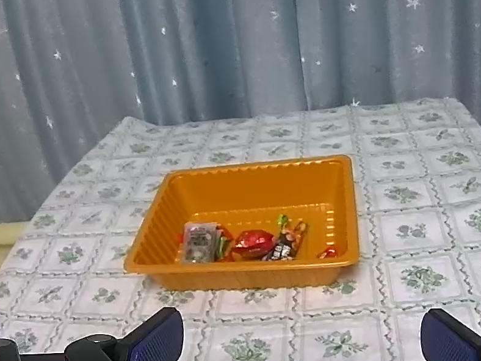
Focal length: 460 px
(1) Find the grey packet. Give the pixel, then the depth in cm.
Solution: [199, 242], 57 centimetres
(2) Give the pixel coordinates of the table.
Solution: [475, 272]
(3) Point to a red foil sweet, then give the depth in cm.
Solution: [255, 242], 56 centimetres
(4) Not the length, the width: how wide is the orange tray @ [242, 184] in cm? A rough figure will do.
Solution: approximately 28 centimetres
